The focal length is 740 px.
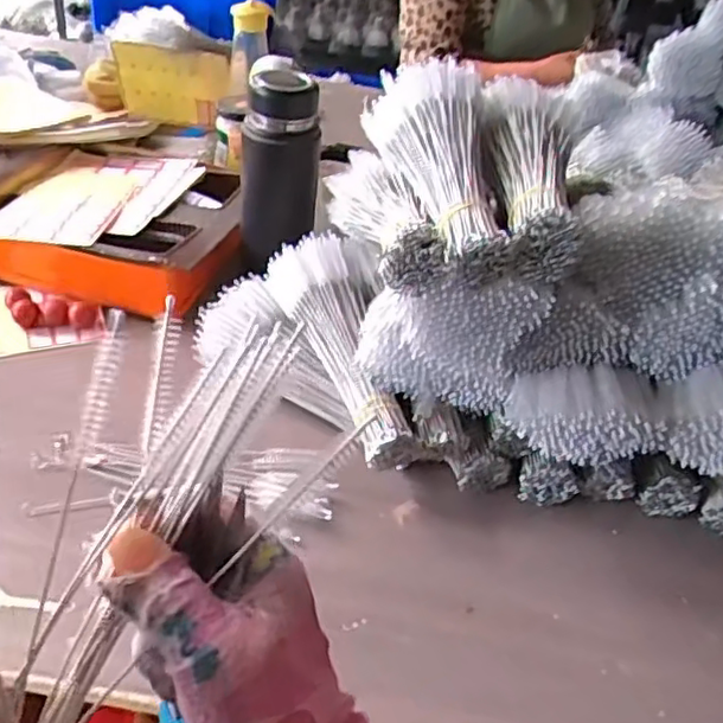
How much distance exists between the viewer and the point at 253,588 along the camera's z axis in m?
0.271

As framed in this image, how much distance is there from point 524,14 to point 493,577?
126.4 cm

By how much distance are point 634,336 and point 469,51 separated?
1115 millimetres

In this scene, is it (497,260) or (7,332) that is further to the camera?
(7,332)

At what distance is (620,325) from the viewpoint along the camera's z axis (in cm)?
55.5

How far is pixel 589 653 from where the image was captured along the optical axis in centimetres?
53.4

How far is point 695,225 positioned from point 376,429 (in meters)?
0.280

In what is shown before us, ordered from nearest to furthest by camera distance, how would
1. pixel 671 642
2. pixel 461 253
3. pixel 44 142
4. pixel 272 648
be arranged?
1. pixel 272 648
2. pixel 461 253
3. pixel 671 642
4. pixel 44 142

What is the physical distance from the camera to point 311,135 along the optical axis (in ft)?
2.440

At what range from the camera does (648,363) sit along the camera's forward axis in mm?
570

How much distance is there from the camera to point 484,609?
0.541 meters

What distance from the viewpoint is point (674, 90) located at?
3.293 ft

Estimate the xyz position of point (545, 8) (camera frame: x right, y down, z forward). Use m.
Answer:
(0.373, -0.714, 1.490)

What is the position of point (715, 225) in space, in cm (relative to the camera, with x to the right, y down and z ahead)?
(25.1, -9.6, 52.2)

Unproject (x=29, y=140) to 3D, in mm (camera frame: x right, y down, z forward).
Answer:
(-407, -270, 900)

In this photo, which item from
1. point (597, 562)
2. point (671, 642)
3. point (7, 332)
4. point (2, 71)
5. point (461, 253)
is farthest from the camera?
point (2, 71)

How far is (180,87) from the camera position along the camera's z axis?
1.109 m

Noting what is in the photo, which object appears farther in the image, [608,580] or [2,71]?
[2,71]

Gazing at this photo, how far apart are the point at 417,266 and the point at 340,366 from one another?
0.163 m

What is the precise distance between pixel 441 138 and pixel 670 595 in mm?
406

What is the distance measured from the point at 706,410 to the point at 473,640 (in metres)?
0.236

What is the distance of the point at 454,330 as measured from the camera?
524 millimetres

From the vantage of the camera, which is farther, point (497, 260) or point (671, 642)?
point (671, 642)
